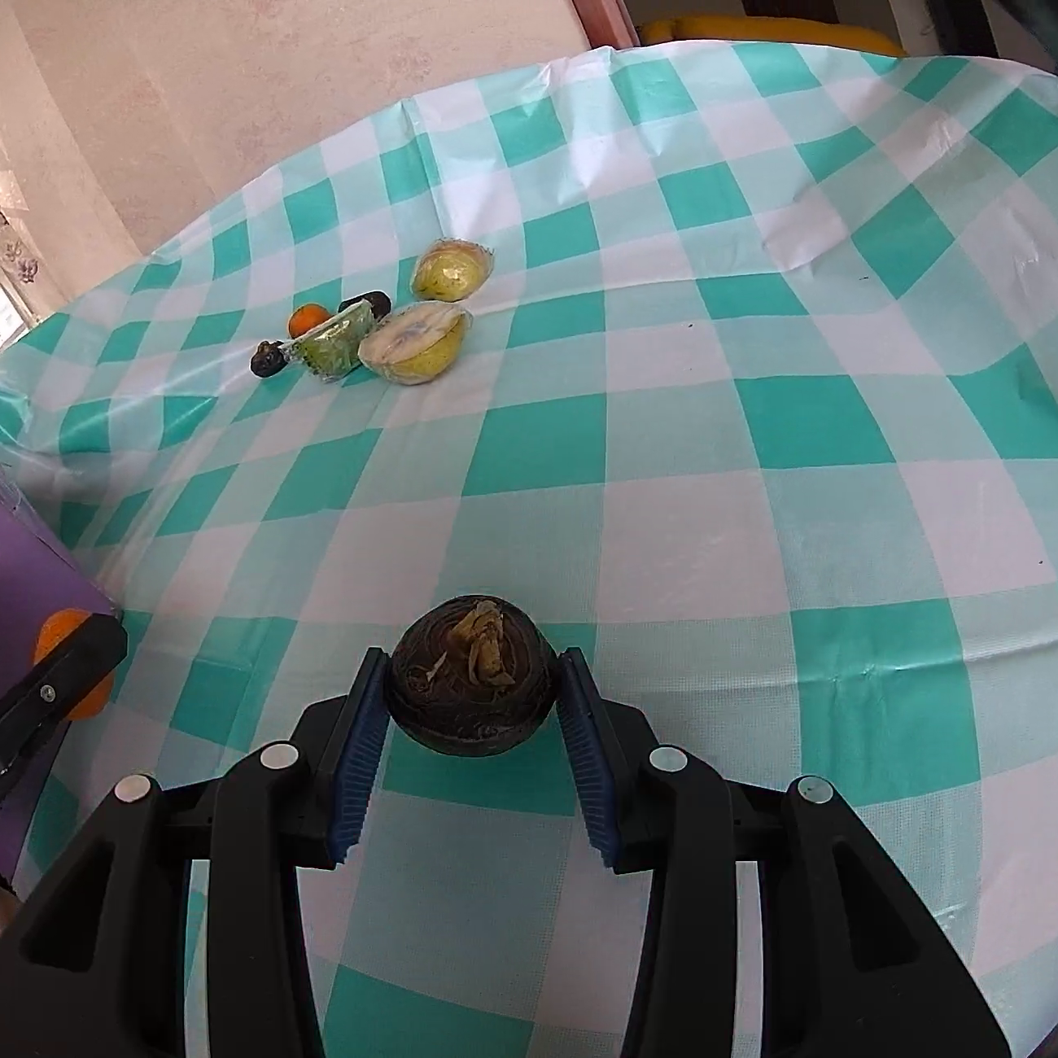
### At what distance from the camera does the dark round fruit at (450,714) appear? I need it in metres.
It's roughly 0.104 m from the lens.

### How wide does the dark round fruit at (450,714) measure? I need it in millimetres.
Close to 38 mm.

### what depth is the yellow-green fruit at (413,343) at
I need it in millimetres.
I'd estimate 249 mm.

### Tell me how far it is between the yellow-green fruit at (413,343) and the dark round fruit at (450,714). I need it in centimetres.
Approximately 20.4 cm.

